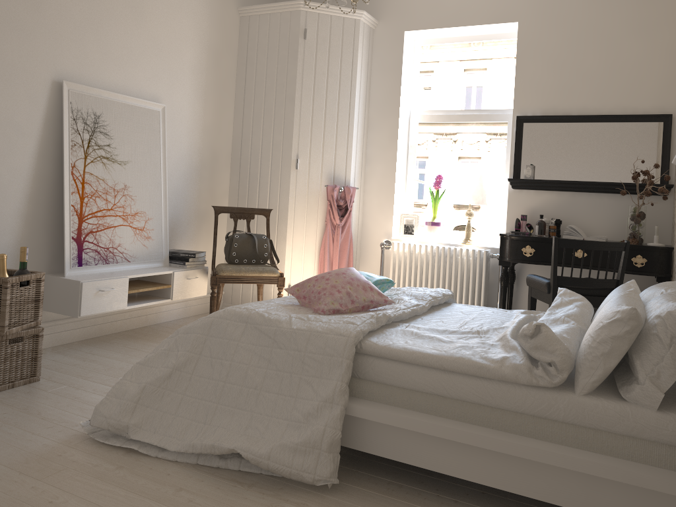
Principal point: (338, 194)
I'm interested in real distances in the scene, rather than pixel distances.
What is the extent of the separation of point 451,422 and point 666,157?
9.97 ft

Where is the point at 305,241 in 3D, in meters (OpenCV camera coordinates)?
(-0.27, 0.39, 4.76)

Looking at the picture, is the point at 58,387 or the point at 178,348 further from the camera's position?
the point at 58,387

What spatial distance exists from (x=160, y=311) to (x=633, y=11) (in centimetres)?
409

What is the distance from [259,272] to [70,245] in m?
1.25

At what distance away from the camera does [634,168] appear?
416 centimetres

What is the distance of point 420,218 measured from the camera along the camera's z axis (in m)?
5.15

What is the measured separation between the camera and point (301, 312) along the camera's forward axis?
2.49m

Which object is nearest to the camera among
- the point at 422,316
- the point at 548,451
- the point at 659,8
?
the point at 548,451

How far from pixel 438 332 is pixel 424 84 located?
3.28 m

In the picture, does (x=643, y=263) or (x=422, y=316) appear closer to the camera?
(x=422, y=316)

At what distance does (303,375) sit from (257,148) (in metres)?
2.99

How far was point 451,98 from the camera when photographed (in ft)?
16.7

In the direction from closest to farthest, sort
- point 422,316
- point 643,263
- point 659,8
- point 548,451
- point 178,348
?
point 548,451, point 178,348, point 422,316, point 643,263, point 659,8

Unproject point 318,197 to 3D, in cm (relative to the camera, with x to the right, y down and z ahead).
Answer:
(-16, 2, 479)

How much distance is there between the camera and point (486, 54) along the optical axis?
4968 mm

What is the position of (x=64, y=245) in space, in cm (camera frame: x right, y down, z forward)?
(-161, 30, 343)

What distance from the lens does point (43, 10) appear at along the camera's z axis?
337 centimetres

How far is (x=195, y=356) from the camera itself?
2.36m

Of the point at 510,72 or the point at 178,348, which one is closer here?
the point at 178,348

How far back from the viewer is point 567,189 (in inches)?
171

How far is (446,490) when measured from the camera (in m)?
2.04

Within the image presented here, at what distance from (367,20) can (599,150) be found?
2145 millimetres
